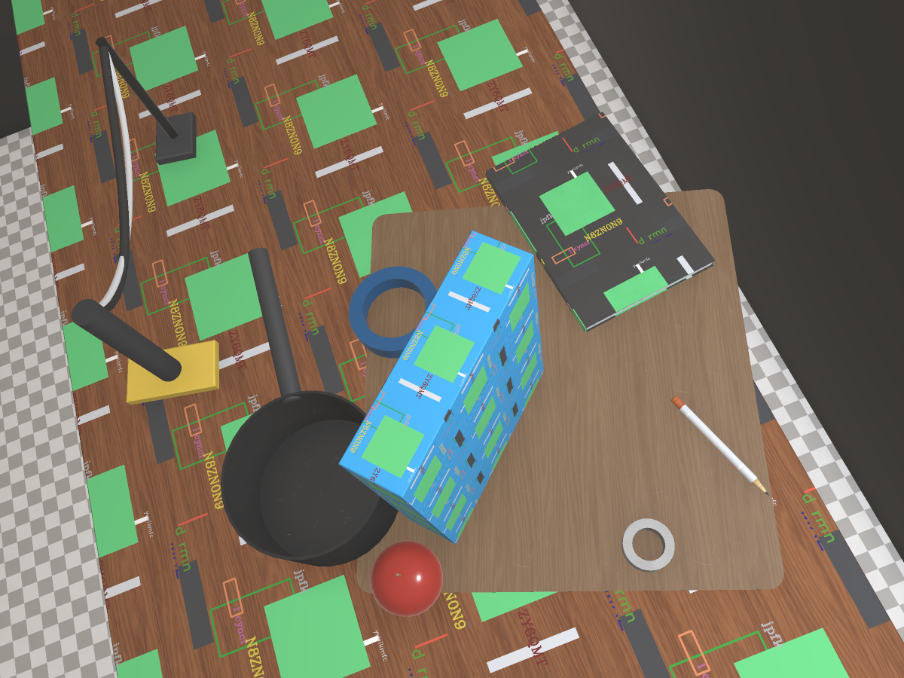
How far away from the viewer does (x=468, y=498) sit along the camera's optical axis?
75.2 cm

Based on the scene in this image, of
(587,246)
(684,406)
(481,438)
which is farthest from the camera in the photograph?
(587,246)

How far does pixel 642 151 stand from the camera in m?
1.66

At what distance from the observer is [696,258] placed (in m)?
0.86

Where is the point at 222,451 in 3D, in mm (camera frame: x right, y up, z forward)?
(-266, -131, 867)

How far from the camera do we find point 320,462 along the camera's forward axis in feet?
2.75

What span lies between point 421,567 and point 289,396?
0.721ft

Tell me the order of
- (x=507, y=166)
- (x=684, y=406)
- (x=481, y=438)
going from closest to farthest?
(x=481, y=438)
(x=684, y=406)
(x=507, y=166)

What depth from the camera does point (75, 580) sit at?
4.858 ft

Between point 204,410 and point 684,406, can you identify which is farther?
point 204,410

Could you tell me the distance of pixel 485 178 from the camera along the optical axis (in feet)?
3.13

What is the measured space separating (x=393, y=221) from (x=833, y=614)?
2.125 ft

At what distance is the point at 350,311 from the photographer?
2.898 feet

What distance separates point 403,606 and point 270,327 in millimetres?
316

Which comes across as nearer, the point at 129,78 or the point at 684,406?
the point at 684,406

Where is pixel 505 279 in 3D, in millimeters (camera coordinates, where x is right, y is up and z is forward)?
(42, 46, 585)

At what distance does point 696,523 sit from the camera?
763 millimetres

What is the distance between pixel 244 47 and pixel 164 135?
183mm

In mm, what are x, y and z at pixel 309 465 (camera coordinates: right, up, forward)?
(-160, -142, 841)

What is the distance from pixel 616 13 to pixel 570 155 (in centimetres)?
82.3

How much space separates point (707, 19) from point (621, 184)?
0.51 m

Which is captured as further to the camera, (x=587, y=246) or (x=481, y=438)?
(x=587, y=246)

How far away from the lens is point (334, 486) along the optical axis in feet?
2.71
